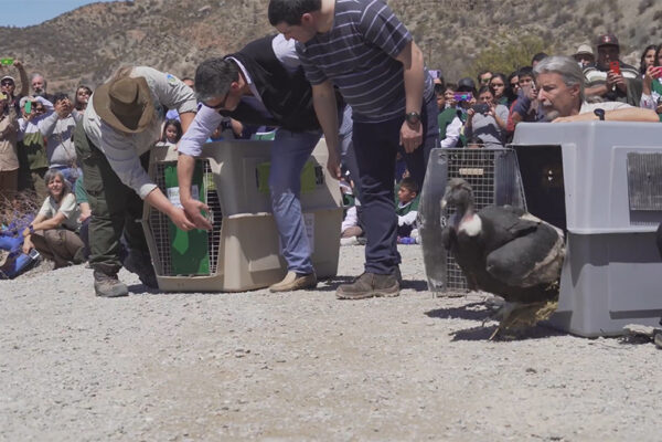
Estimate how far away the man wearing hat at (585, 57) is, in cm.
1066.4
